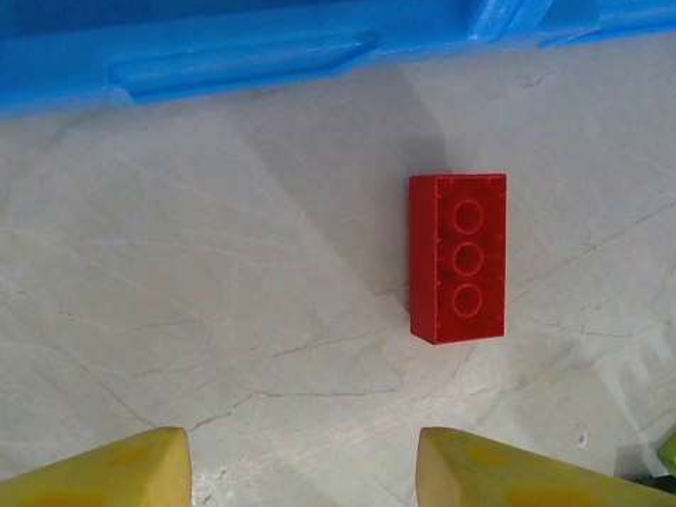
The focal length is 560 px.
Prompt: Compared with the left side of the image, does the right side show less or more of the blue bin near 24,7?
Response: Less

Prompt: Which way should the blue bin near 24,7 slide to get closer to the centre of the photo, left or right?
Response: Right

